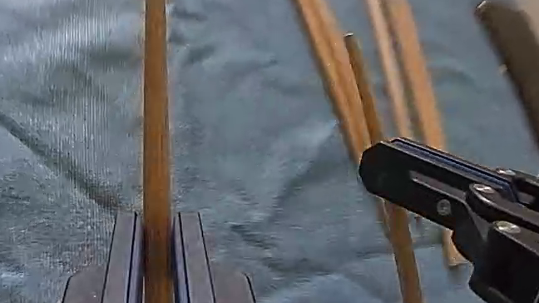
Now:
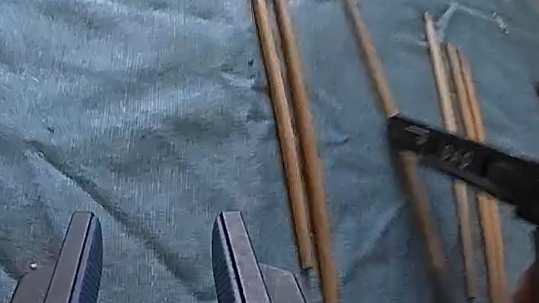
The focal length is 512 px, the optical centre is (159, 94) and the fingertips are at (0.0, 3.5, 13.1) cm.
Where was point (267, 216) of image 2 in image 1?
[194, 138]
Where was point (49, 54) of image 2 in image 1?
out of view
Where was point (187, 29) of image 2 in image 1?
out of view
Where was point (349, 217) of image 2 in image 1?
[282, 138]
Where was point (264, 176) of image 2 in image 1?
[187, 99]
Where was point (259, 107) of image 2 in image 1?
[180, 31]
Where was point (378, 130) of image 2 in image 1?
[307, 51]
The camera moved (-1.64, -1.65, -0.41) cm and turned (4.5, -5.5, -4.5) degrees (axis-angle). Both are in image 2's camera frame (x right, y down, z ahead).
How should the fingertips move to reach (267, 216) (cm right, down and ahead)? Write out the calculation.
Match in image 1: (194, 138)
Lens distortion: too large to triangulate
Depth ≈ 23.7 cm
Right of the camera ≈ 5.2 cm
Down from the camera ≈ 5.8 cm
From the fingertips = (right, down, depth) - fingertips = (5.2, 5.8, 23.7) - (0.0, 3.5, 13.1) = (5.2, 2.3, 10.6) cm
Between the fingers? no
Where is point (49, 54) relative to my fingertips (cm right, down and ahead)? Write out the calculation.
Match in image 1: out of view, so can't triangulate
Depth ≈ 25.9 cm
Right of the camera = (x - centre x) · depth / focal length = (49 - 159) · 25.9 / 512 = -5.6 cm
Down from the camera = (y - centre y) · depth / focal length = (54 - 94) · 25.9 / 512 = -2.0 cm
From the fingertips = (right, down, depth) - fingertips = (-5.6, -2.0, 25.9) - (0.0, 3.5, 13.1) = (-5.6, -5.5, 12.8) cm
Between the fingers? no
